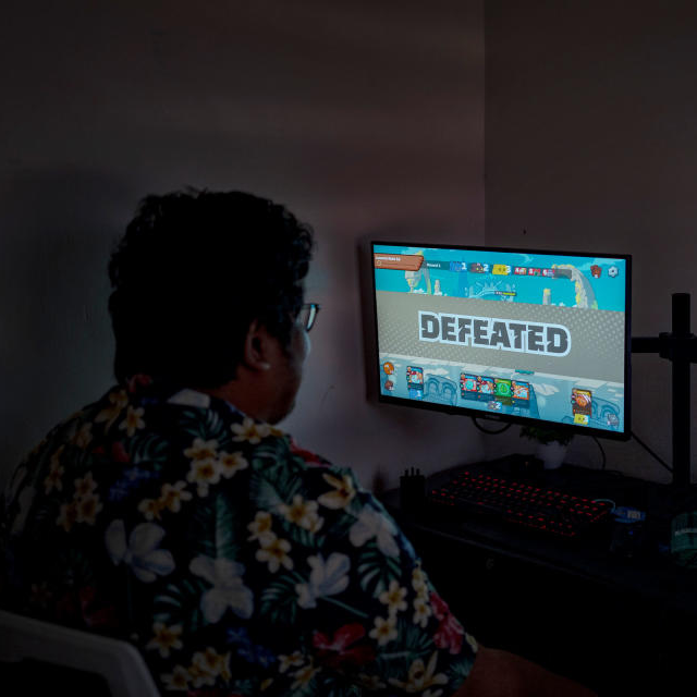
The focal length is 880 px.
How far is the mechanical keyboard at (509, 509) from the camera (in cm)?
182.2
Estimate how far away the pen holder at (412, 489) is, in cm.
190.9
